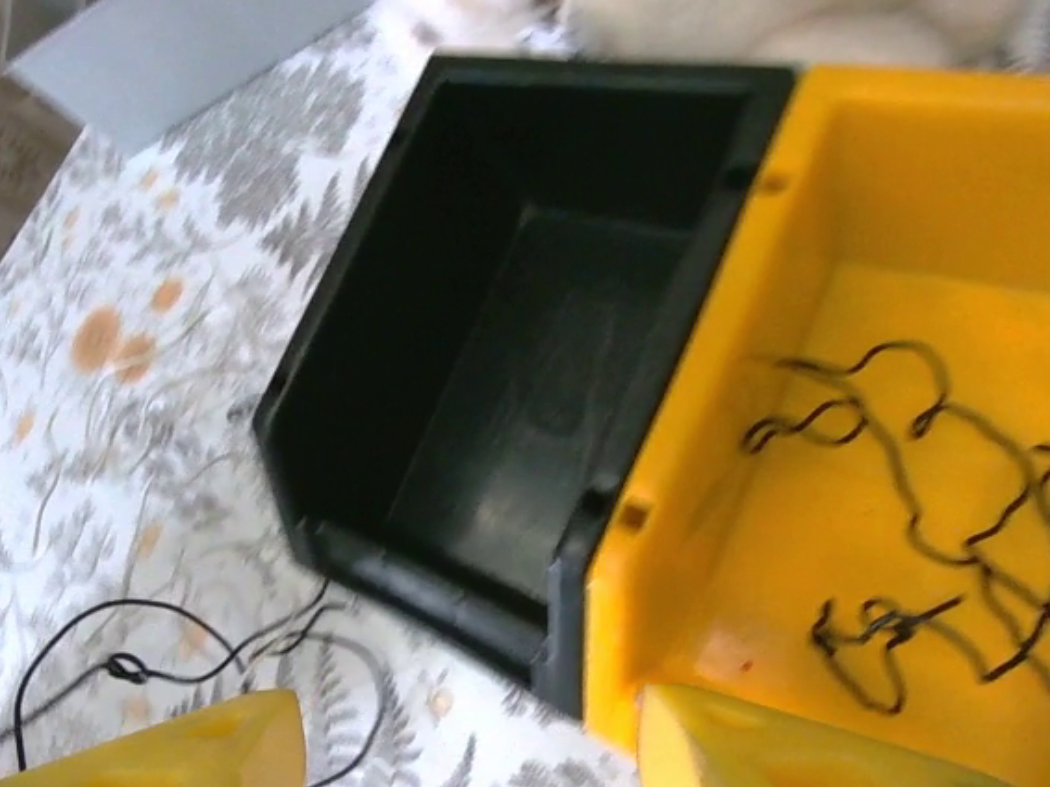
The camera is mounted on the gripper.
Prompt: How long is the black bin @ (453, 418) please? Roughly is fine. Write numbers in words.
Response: Seven inches

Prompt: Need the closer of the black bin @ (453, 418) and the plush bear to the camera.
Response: The plush bear

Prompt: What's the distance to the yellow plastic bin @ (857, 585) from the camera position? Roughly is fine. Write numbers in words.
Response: Eight inches

